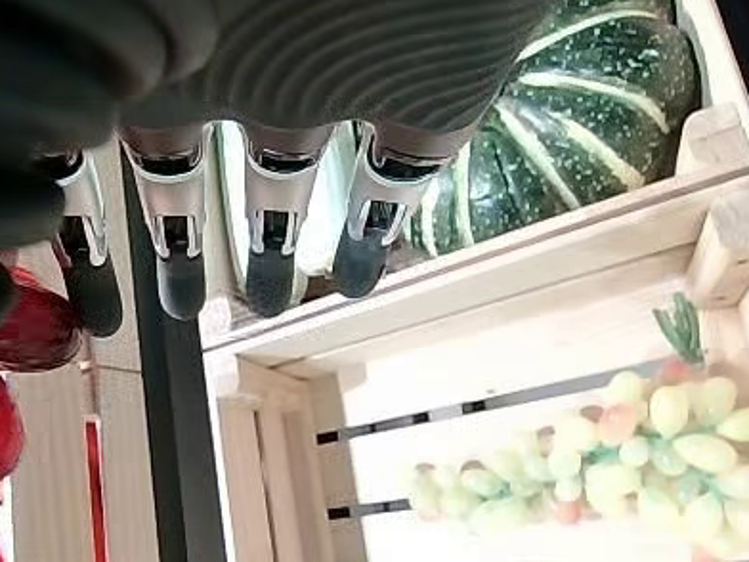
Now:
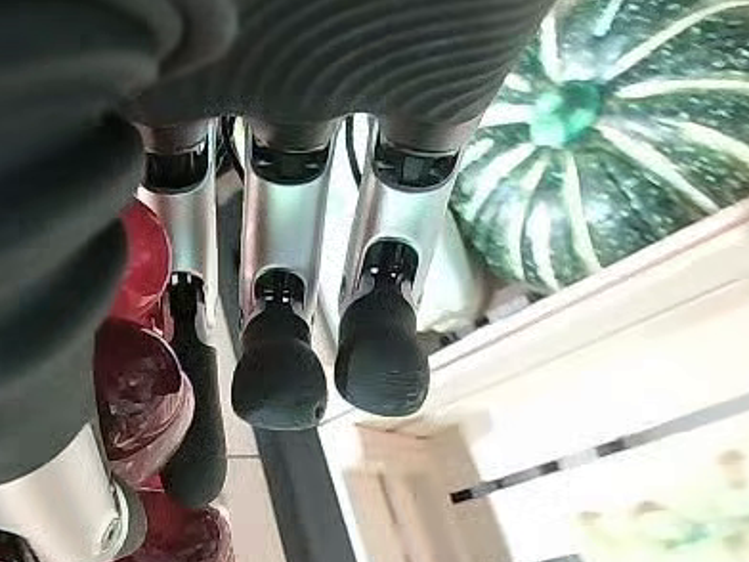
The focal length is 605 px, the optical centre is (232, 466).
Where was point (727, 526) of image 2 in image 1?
[529, 488]
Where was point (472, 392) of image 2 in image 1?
[348, 343]
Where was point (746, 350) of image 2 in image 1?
[579, 342]
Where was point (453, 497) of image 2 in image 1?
[319, 438]
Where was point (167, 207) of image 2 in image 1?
hidden
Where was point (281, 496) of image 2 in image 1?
[158, 411]
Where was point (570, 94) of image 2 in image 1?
hidden
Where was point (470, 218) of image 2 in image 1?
hidden
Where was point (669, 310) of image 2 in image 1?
[523, 294]
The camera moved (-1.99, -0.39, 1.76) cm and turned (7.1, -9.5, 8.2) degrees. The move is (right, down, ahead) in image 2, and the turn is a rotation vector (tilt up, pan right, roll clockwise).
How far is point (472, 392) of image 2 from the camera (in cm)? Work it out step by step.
Match in image 1: (348, 343)
Lens distortion: small
Corrected for the turn = (348, 343) rotated by (-7.1, 9.5, -8.2) degrees = (439, 393)
Shift in x = 439 - 472 = -33 px
Pixels from centre = 439 - 232 = 207 px
Depth = (focal length * move right - pixels from centre * move ahead) / shift = (605 * (-1.99) - 207 * 1.76) / (-33) = (-1203.95 - 364.32) / (-33) = -1568.27 / (-33) = 47.5 cm
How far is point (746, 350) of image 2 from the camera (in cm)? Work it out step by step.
Match in image 1: (579, 342)
Lens distortion: small
Corrected for the turn = (579, 342) rotated by (-7.1, 9.5, -8.2) degrees = (698, 349)
Shift in x = 698 - 746 = -48 px
Pixels from centre = 698 - 232 = 466 px
Depth = (focal length * move right - pixels from centre * move ahead) / shift = (605 * (-1.99) - 466 * 1.76) / (-48) = (-1203.95 - 820.16) / (-48) = -2024.11 / (-48) = 42.2 cm
